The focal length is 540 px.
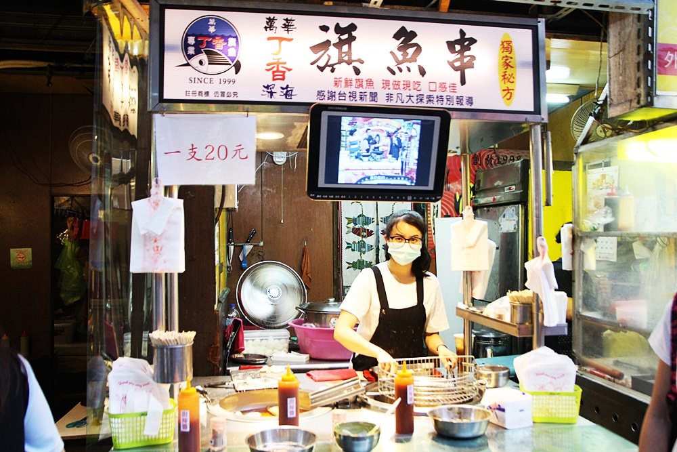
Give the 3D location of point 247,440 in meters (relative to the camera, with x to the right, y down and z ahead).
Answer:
(-0.31, 0.73, 1.83)

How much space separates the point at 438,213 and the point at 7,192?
517 cm

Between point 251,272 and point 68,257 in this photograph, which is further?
point 68,257

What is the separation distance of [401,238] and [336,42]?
53.7 inches

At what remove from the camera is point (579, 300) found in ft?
13.5

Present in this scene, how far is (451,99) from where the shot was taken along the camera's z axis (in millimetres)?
2350

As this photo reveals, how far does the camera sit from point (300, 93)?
2232 millimetres

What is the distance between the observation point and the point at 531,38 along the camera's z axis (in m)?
2.42

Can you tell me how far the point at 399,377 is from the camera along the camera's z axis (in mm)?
2041

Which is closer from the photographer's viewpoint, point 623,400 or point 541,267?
point 541,267

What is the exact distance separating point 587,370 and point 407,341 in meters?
1.59

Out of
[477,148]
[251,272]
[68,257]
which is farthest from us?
[68,257]

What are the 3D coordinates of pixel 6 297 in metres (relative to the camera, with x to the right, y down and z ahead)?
(-3.90, 0.83, 6.35)

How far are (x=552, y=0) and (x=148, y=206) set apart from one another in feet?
6.27

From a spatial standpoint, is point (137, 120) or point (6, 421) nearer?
point (6, 421)

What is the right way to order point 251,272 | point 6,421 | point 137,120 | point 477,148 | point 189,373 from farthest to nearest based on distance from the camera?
1. point 251,272
2. point 477,148
3. point 137,120
4. point 189,373
5. point 6,421

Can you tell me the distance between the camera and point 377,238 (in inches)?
275

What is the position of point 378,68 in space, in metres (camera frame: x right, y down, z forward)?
(0.17, -0.67, 2.29)

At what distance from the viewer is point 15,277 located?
21.0ft

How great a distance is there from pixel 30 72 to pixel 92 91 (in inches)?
26.0

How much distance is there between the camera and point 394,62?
2.30m

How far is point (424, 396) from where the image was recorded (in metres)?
2.31

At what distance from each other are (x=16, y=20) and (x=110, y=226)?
281cm
